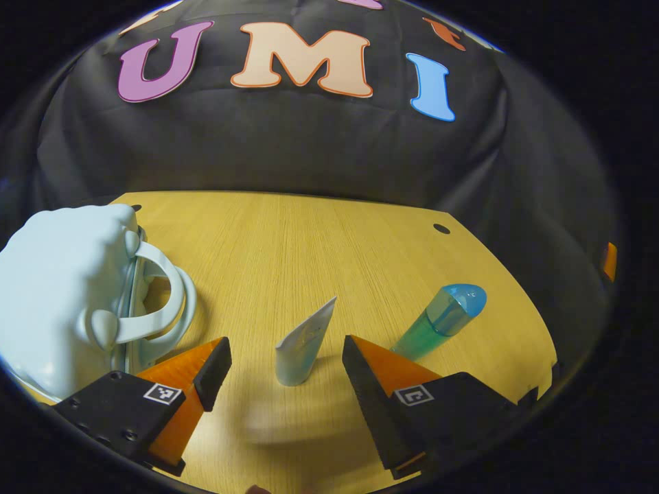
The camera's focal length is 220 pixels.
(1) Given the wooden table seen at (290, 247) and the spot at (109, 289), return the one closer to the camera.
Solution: The spot at (109, 289)
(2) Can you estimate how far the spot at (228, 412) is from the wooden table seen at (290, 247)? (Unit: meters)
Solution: 0.296 meters
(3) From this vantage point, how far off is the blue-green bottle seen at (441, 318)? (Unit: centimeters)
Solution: 14.6 centimeters
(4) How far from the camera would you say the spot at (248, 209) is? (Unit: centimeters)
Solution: 45.8 centimeters
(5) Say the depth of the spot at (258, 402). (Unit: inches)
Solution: 5.9 inches
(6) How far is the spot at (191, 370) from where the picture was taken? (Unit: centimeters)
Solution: 8.0 centimeters
